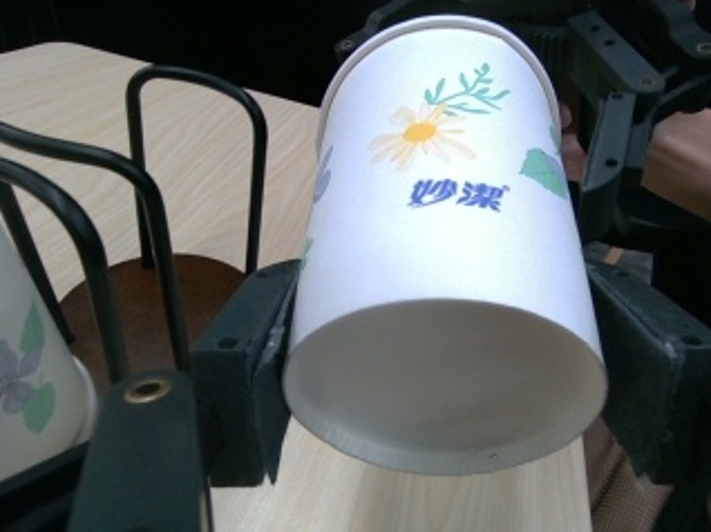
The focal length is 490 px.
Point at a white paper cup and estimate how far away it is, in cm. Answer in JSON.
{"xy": [446, 374], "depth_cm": 7.3}
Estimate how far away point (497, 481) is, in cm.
23.1
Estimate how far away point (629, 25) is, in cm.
16.5
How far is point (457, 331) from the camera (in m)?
0.066
